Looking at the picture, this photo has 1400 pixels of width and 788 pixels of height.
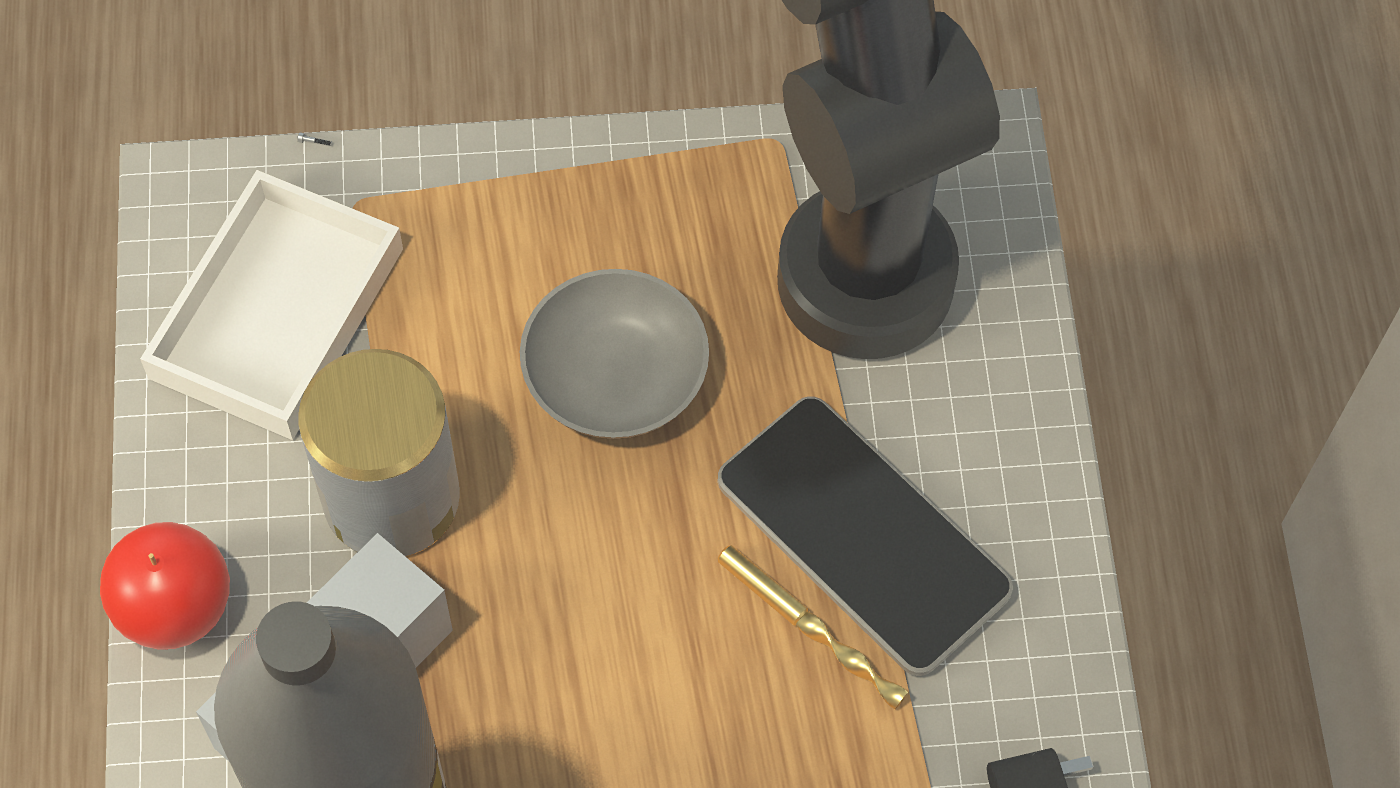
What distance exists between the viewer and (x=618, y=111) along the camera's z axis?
2362 millimetres

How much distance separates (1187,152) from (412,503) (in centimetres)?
123.0

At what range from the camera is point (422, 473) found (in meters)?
1.29

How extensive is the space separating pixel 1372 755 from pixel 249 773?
115.2 centimetres

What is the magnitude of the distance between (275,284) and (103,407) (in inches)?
32.84

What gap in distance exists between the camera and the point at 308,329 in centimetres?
142.7

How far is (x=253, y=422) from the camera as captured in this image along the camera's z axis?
1.40 m

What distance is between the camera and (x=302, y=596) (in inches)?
53.65

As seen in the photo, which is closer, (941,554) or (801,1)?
(801,1)

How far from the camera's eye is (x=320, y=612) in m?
1.02

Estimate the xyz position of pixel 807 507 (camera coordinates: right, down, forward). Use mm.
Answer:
(58, 61, 1377)

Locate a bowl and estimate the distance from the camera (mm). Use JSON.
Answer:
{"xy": [614, 353], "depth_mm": 1422}

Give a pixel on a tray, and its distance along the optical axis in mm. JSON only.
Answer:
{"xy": [272, 302], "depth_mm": 1434}

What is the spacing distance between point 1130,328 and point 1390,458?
0.42 metres

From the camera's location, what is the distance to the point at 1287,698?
211.7cm

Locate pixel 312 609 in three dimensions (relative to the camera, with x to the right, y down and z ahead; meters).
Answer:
(-0.155, 0.086, 1.024)

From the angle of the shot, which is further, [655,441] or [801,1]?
[655,441]

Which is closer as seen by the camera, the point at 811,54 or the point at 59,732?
the point at 59,732

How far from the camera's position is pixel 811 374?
1.42 m
